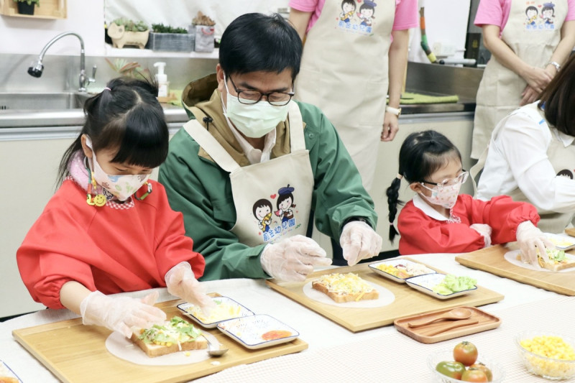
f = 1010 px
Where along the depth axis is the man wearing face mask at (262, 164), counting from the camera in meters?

2.20 metres.

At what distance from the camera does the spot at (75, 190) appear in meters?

1.87 metres.

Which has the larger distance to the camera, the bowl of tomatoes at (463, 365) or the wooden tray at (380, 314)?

The wooden tray.

